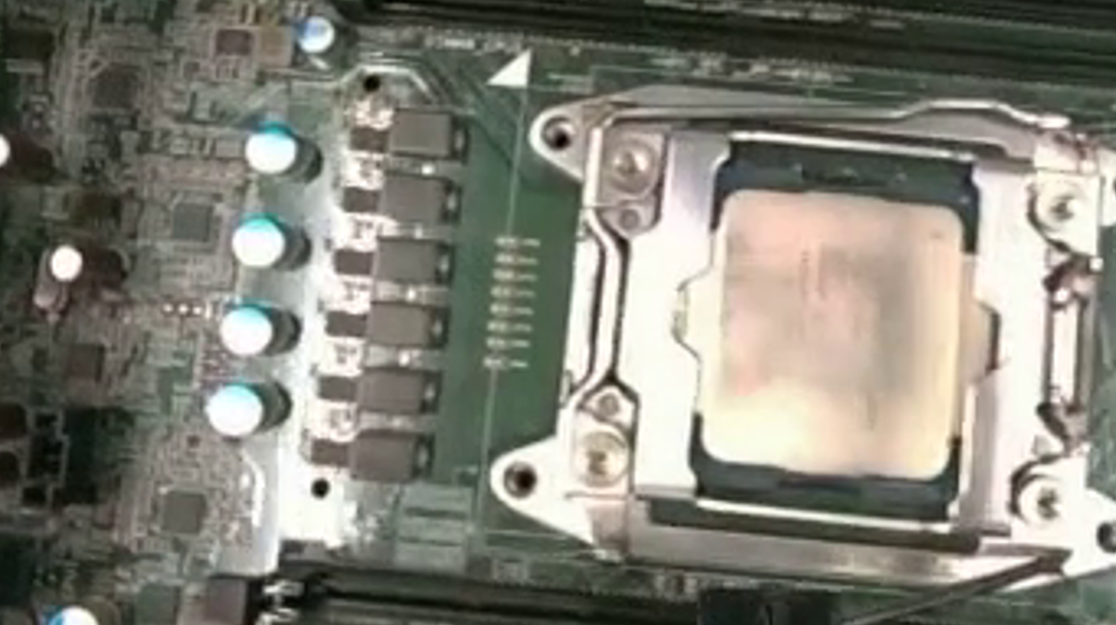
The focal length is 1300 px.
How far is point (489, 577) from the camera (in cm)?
20.4
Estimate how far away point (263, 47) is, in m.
0.21
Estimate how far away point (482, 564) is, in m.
0.20
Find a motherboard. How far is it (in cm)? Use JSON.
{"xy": [554, 201], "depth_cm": 21.2}
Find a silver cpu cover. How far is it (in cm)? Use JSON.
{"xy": [832, 328], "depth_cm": 20.2}
